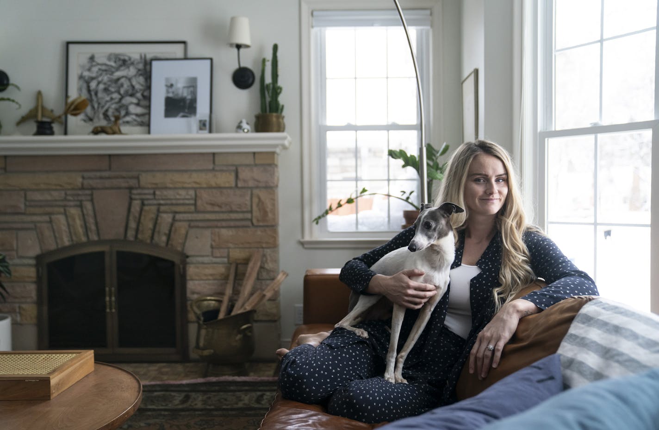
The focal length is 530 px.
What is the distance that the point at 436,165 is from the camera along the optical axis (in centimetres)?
309

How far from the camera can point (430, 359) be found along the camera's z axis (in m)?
1.66

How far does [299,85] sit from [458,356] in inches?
93.2

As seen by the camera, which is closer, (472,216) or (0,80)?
(472,216)

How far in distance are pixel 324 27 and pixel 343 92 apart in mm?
445

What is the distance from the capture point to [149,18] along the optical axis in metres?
3.50

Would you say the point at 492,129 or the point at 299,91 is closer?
the point at 492,129

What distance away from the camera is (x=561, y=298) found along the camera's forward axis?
143cm

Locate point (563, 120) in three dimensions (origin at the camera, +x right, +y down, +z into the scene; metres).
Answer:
(1.15, -0.46, 2.58)

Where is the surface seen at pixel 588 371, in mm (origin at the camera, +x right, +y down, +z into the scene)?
(501, 302, 1021)

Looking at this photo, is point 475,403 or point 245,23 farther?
point 245,23

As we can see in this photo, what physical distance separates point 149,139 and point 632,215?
2620 mm

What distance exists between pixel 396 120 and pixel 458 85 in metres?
0.47

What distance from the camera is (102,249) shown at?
3.39 metres

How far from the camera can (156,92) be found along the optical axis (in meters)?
3.45

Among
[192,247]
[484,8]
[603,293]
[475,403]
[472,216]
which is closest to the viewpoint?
[475,403]

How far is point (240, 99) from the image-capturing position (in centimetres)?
351

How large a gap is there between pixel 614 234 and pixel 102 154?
2.91 metres

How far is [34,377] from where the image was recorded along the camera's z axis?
1.56 meters

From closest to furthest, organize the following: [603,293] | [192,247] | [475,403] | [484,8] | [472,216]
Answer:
[475,403]
[472,216]
[603,293]
[484,8]
[192,247]

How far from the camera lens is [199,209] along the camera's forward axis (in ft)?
10.9

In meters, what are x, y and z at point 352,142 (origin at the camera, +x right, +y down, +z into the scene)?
(0.16, -0.50, 3.64)

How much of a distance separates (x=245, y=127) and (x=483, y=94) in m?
1.45
